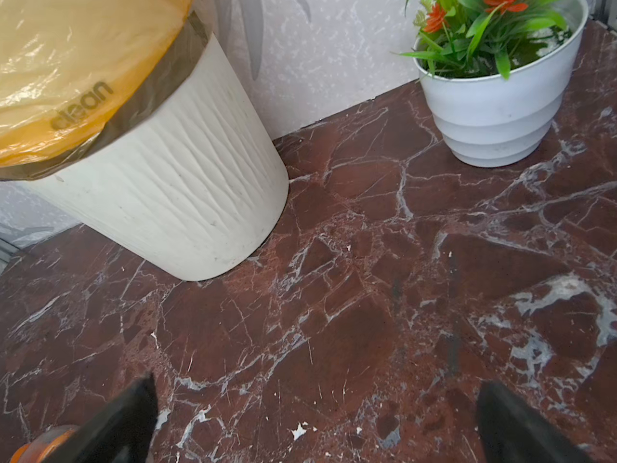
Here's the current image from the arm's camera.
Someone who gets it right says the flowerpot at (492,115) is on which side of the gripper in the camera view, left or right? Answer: right
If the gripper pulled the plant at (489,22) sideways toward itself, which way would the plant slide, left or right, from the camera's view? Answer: left
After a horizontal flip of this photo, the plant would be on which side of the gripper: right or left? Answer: left
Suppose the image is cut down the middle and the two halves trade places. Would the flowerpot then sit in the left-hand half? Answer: yes
